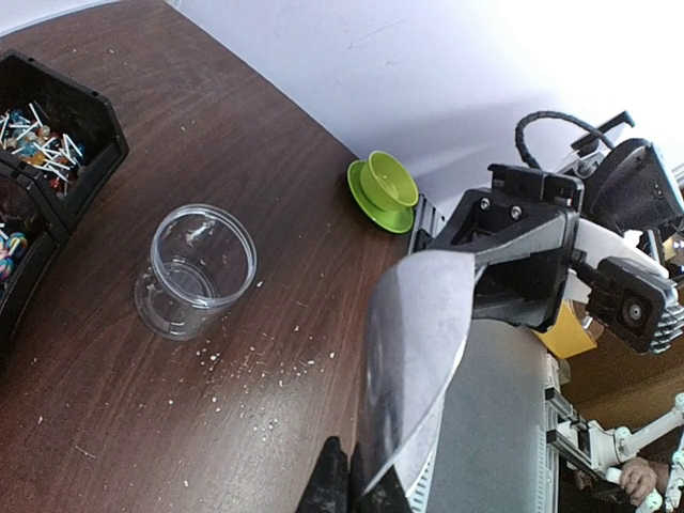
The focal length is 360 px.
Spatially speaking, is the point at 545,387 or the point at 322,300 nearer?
the point at 322,300

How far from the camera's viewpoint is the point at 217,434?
0.284 metres

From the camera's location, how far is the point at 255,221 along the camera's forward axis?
16.89 inches

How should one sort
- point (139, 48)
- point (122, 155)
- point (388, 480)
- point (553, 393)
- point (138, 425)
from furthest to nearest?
1. point (553, 393)
2. point (139, 48)
3. point (122, 155)
4. point (138, 425)
5. point (388, 480)

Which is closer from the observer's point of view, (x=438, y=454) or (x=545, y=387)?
(x=438, y=454)

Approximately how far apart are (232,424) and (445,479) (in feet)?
1.009

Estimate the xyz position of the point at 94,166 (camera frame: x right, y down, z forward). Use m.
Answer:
(-0.237, -0.093, 0.266)

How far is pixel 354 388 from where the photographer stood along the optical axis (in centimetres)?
41.0

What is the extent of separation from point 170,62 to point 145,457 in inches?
20.96

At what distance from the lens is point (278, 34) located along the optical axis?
0.584 meters

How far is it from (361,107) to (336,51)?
0.122 m

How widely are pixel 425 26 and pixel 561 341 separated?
2.622 ft

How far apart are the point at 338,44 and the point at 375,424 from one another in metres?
0.673

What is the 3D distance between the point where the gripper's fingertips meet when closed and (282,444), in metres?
0.265

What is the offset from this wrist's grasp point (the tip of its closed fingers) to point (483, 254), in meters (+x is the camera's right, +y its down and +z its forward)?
(0.059, -0.059, 0.063)

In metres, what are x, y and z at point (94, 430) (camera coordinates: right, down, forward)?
(-0.204, 0.129, 0.216)

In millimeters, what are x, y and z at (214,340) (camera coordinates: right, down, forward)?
(-132, 71, 326)

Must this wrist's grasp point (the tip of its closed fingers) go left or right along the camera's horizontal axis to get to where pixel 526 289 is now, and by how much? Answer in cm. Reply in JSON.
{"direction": "right", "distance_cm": 10.1}

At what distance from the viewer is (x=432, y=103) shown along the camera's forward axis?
2.041 ft

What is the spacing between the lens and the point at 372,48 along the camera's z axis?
1.881 feet

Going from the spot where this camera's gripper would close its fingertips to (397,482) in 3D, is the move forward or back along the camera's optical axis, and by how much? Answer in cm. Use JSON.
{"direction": "back", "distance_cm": 2.5}

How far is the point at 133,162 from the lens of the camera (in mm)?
344

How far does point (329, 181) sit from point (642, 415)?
237.7 cm

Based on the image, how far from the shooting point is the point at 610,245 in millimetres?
172

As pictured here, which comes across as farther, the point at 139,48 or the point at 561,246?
the point at 139,48

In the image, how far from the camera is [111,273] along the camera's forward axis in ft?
0.932

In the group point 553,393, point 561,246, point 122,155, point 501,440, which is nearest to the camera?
point 561,246
